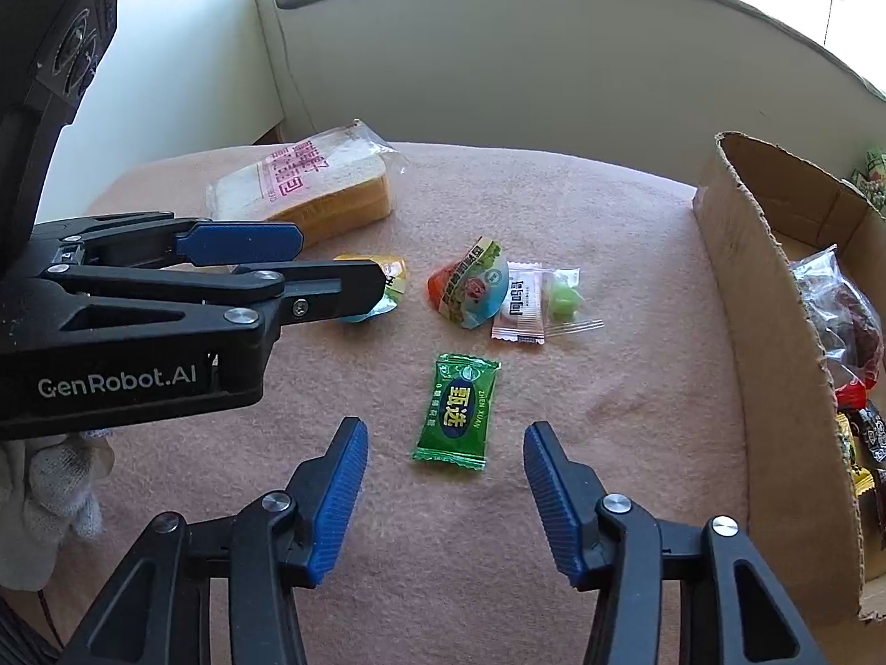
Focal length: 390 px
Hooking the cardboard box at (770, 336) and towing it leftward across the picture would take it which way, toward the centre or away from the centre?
Toward the centre
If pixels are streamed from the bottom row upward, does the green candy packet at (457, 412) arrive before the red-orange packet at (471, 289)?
Yes
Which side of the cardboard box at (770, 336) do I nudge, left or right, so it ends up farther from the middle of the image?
Left
